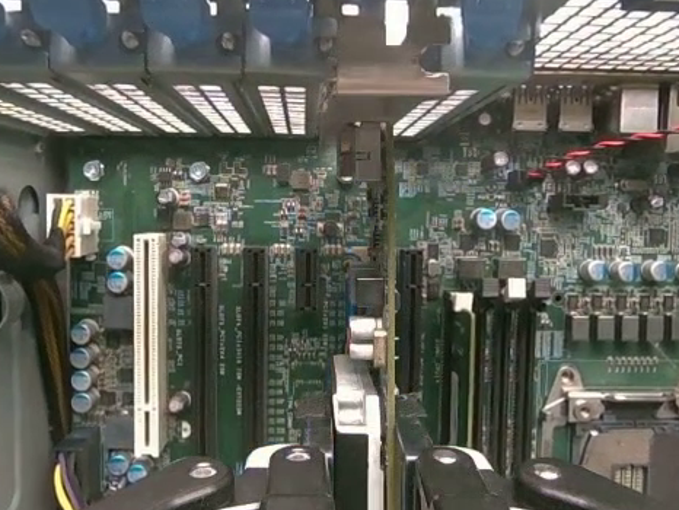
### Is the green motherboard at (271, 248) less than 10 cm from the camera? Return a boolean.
false

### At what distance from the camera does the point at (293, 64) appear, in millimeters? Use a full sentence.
From where the picture was taken, the point at (293, 64) is about 120 mm away.

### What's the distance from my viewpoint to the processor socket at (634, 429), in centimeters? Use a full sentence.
The distance between the lens and the processor socket at (634, 429) is 24.1 cm.

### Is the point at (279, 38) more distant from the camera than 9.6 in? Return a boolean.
false

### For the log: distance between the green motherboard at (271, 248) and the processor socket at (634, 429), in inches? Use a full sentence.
As the crow flies, the green motherboard at (271, 248) to the processor socket at (634, 429) is 6.6 in.

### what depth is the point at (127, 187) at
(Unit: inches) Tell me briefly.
The depth of the point at (127, 187) is 8.8 in.

